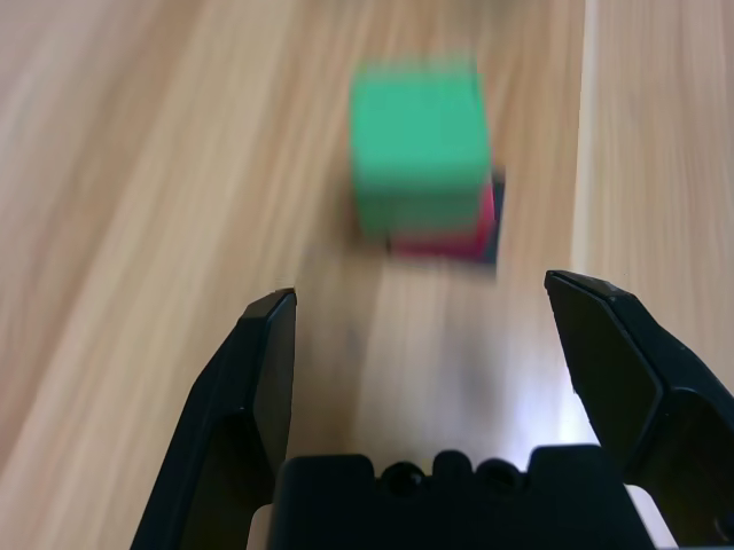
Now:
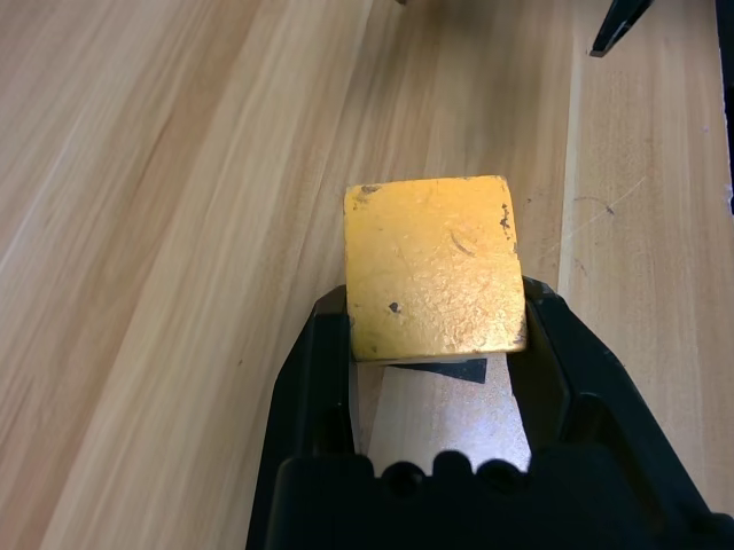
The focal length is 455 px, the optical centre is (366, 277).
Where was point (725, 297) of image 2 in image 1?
out of view
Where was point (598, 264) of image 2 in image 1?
[625, 151]
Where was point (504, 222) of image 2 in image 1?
moved
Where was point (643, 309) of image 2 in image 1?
[680, 197]
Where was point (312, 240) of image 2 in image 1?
[305, 140]
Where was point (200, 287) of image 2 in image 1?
[183, 193]
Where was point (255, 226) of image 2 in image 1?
[242, 129]
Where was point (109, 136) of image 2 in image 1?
[85, 47]
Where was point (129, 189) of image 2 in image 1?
[107, 99]
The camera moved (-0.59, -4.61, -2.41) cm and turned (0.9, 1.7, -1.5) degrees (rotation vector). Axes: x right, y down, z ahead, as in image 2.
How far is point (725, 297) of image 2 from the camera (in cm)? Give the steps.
Same point in image 1: out of view, so can't triangulate
Estimated depth ~ 23.3 cm
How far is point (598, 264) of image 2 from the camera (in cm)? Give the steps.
Same point in image 1: (625, 151)
Lens distortion: small
With the camera's turn undone = (625, 151) rotated by (-0.9, -1.7, 1.5) degrees = (609, 167)
Shift in y = 167 - 264 = -97 px
Pixels from centre = 167 - 277 = -110 px
Depth = (focal length * move down - pixels from centre * move ahead) / shift = (455 * (-4.61) - (-110) * (-2.41)) / (-97) = (-2097.55 - 265.1) / (-97) = -2362.65 / (-97) = 24.4 cm
